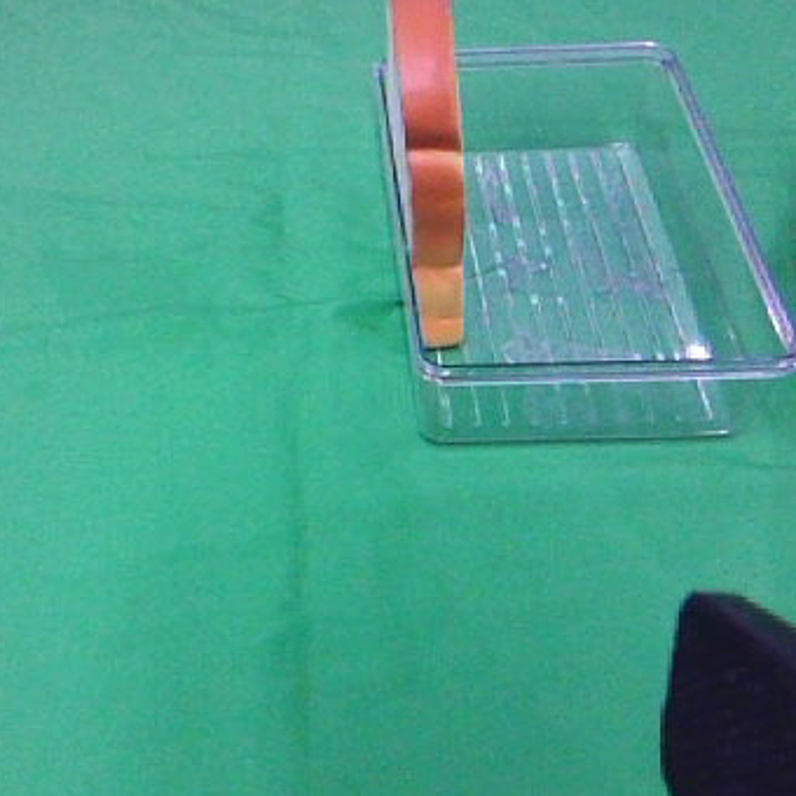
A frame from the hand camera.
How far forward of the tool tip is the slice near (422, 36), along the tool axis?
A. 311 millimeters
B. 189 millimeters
A. 311 millimeters

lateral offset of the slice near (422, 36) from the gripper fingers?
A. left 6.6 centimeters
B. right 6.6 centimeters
B. right 6.6 centimeters

